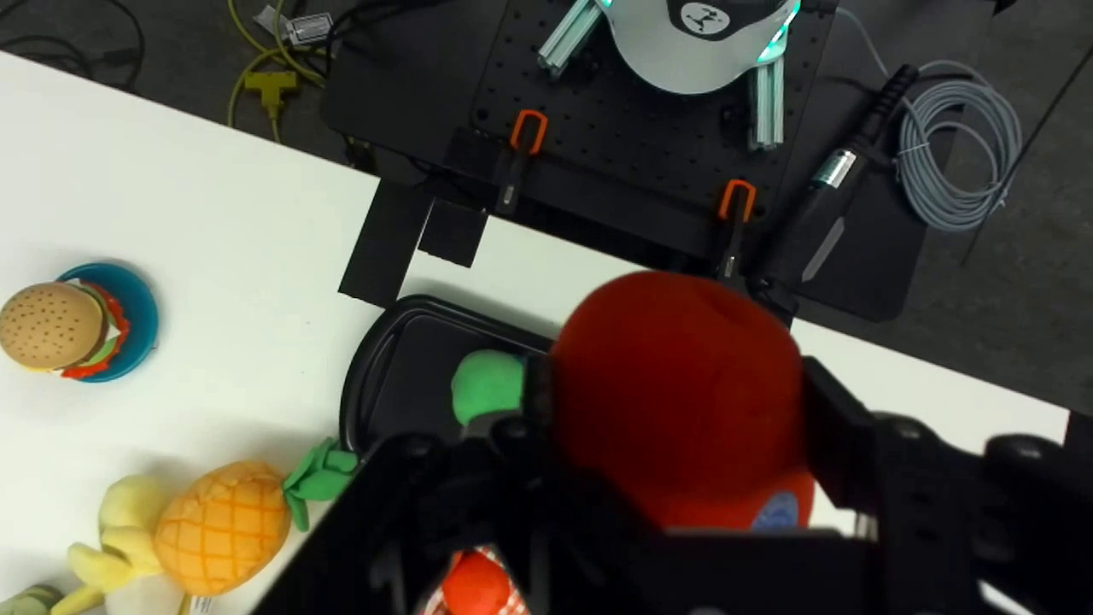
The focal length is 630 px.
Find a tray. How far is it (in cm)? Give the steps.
Pixel: (409, 376)
Opposite edges: (342, 447), (481, 315)
Size in the image = sqrt((481 - 342)^2 + (447 - 315)^2) = 192 px
Actual size: about 15.6 cm
Depth = focal length * actual size / size in the image = 630 * 15.6 / 192 = 51.2 cm
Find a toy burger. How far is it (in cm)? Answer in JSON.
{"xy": [51, 327], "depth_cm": 47.0}
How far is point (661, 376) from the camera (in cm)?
14.1
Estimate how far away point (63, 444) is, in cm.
52.6
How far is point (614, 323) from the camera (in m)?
0.15
